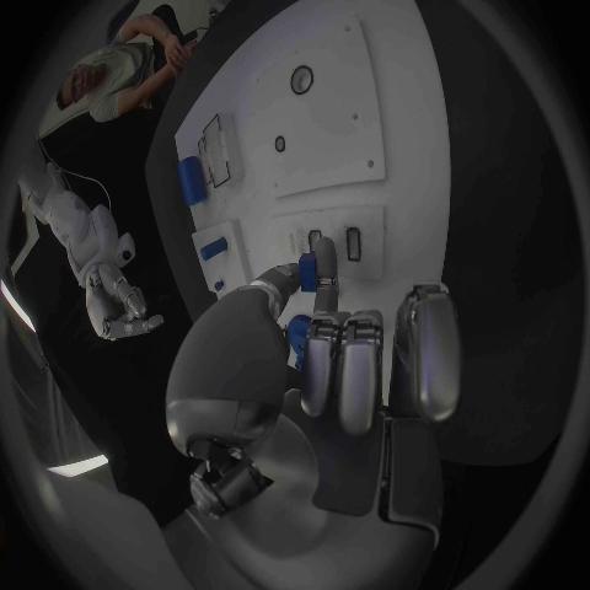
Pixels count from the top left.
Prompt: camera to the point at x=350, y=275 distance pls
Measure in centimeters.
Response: The depth is 14.7 cm.

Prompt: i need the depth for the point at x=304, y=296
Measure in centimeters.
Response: It's 20.3 cm away.

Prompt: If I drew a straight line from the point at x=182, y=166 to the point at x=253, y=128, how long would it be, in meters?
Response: About 0.132 m apart.

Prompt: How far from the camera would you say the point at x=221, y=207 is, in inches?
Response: 8.6 in or so.

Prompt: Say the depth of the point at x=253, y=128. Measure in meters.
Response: 0.142 m or so.

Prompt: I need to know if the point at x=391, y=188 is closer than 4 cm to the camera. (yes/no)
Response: no

